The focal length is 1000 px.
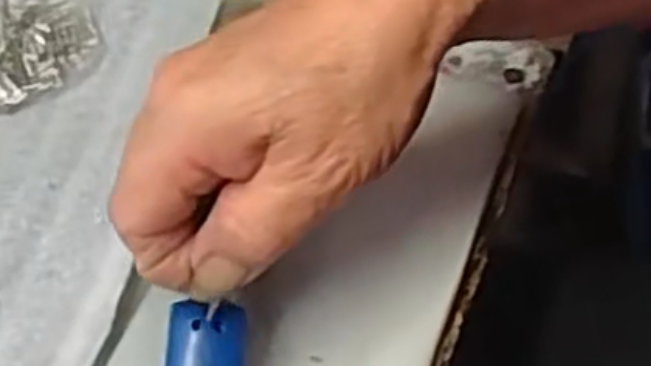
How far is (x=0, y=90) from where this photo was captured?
38.8 centimetres

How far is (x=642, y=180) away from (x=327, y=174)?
3.015ft

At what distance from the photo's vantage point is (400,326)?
315 millimetres

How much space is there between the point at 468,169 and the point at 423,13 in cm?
9.7

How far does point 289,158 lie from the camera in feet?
0.820

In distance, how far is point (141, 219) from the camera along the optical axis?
10.34 inches

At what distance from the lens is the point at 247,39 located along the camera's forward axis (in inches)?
9.98

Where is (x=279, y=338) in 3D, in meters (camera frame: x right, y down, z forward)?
(-0.014, 0.047, 0.309)

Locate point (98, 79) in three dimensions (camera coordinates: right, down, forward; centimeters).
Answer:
(-8.8, -4.0, 39.4)

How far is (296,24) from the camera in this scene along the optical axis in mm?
253

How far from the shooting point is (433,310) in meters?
0.319

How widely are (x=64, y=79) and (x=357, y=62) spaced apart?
183 millimetres

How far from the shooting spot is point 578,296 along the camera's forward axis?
105.5 centimetres

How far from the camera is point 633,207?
109.1cm

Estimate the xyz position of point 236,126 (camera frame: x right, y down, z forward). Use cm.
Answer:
(-2.2, -1.4, 24.5)

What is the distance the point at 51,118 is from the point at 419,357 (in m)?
0.171
